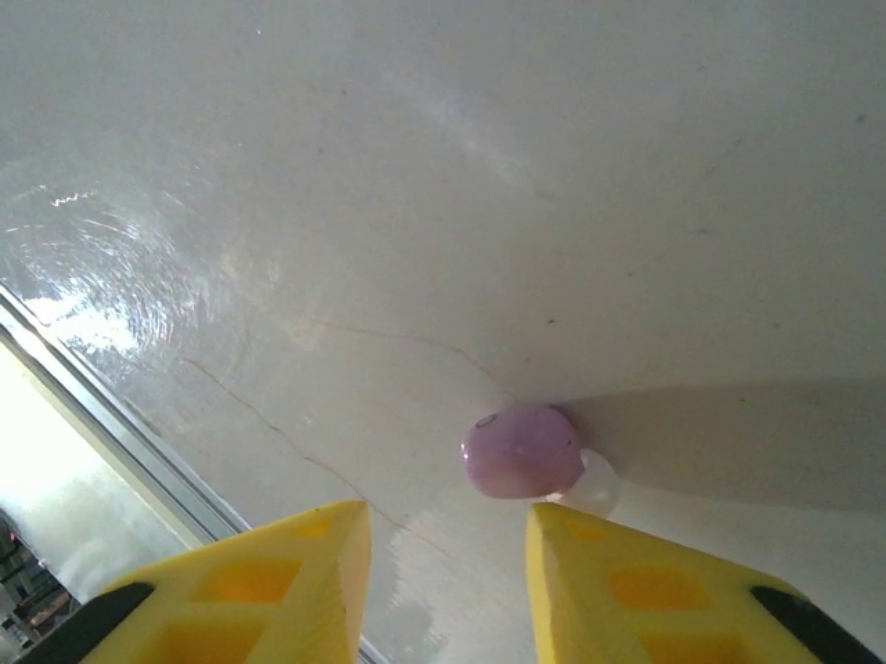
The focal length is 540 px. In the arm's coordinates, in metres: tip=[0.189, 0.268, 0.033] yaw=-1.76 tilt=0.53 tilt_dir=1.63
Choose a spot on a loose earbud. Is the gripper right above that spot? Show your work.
Loose earbud: pixel (519, 450)
Going straight down, the gripper lands at: (474, 487)
Gap right in the picture ~ 0.007 m
Gap up in the picture ~ 0.012 m
Picture right, in the arm's axes = (cos(yaw), sin(yaw)) = (cos(-1.76), sin(-1.76)) = (-0.188, -0.982)
Picture up, in the arm's axes = (-sin(yaw), cos(yaw)) = (0.982, -0.188)
Move = gap right * picture right + gap up * picture up = 0.007 * (-0.188, -0.982) + 0.012 * (0.982, -0.188) = (0.010, -0.009) m
New position = tip + move = (0.189, 0.268) + (0.010, -0.009) = (0.199, 0.259) m
Length of the move = sqrt(0.010**2 + (-0.009)**2) = 0.013 m
Lined up (within 0.02 m)? 0.013 < 0.02, so yes
